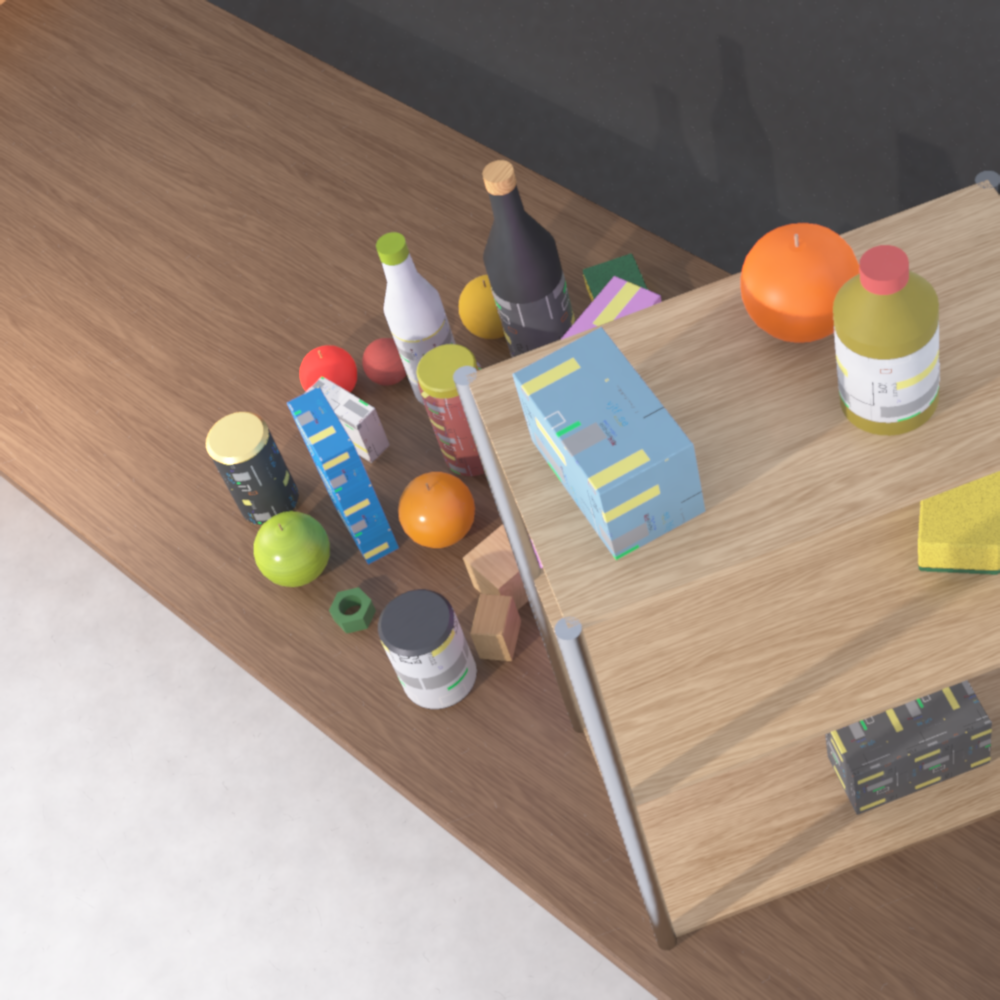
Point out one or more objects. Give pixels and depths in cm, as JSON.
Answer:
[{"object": "box", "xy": [910, 747], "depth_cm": 158.8}, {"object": "can", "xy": [252, 467], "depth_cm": 188.5}]

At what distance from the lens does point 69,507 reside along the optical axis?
203.9 cm

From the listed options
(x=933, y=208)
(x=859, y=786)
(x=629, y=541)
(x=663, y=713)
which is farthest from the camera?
(x=859, y=786)

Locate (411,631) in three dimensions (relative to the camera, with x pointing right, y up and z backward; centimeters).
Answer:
(-8.3, -12.3, -172.5)

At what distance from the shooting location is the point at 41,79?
2.481m

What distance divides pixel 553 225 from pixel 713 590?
0.763 metres

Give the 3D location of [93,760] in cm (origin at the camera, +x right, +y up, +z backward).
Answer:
(-57.6, -36.9, -261.4)

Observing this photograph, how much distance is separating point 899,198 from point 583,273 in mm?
352

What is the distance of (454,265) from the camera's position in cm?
213.6

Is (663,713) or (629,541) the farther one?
(663,713)

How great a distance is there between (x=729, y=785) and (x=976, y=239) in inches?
23.46

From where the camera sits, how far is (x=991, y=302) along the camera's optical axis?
4.191ft

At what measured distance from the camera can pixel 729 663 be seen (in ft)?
4.777

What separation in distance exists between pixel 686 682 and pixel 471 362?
516 mm

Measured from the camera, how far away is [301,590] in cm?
191.3

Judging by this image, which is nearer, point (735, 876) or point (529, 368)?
point (529, 368)

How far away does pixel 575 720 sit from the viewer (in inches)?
68.26

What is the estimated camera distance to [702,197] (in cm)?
227.1
